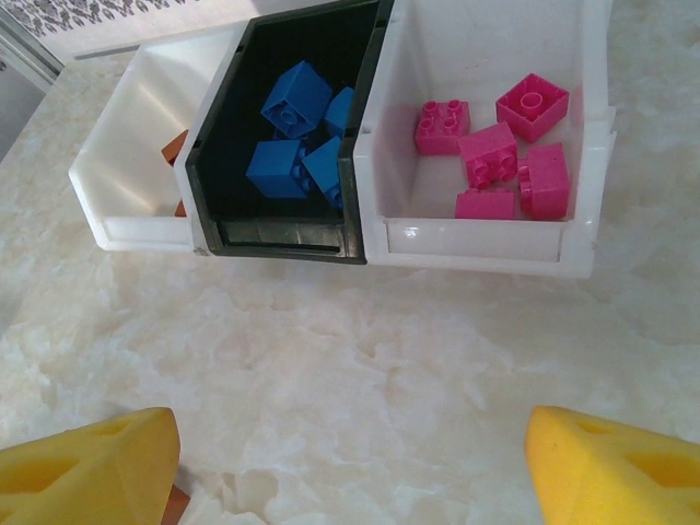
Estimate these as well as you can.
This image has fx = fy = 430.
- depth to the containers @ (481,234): 22.6 cm
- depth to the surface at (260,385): 28.3 cm
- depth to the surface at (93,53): 60.2 cm
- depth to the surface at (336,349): 27.5 cm
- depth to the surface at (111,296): 37.1 cm
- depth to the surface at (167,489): 9.0 cm
